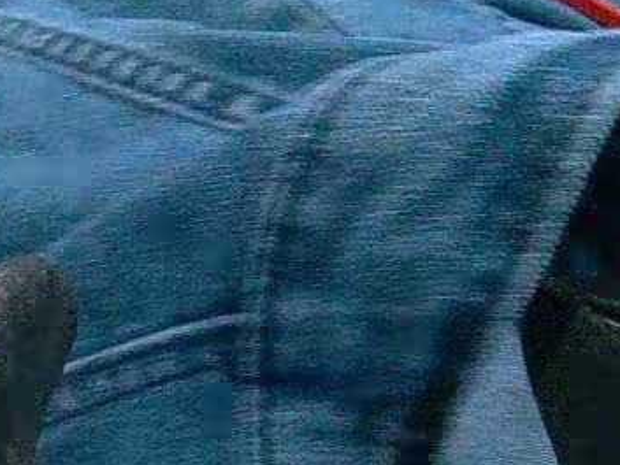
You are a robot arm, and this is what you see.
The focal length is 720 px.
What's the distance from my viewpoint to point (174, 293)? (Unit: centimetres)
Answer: I'd estimate 10.9 cm.
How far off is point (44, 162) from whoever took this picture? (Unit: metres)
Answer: Its depth is about 0.134 m.
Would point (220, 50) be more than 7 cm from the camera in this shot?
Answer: Yes
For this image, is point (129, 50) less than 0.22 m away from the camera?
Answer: Yes
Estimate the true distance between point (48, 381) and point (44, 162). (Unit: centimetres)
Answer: Around 5.7 cm, point to point.
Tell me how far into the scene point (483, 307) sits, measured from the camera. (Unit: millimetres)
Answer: 93 mm or so.
